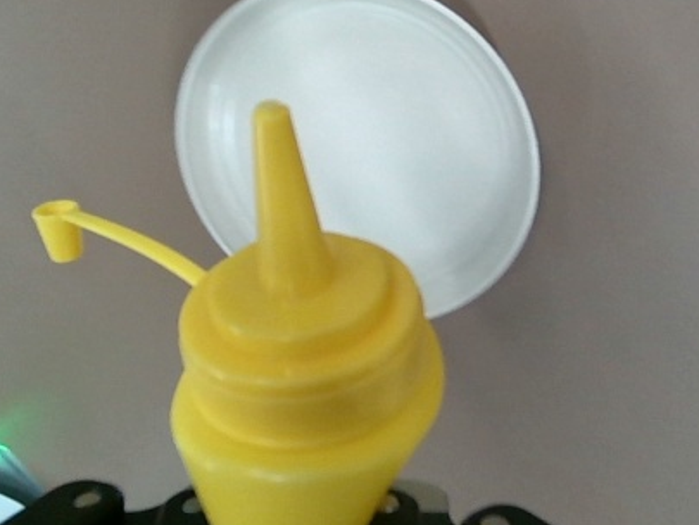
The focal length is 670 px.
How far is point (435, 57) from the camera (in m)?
0.334
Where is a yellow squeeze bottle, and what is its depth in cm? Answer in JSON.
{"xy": [311, 389], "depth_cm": 8.8}
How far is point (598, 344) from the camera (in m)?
0.400
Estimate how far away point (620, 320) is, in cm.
38.9
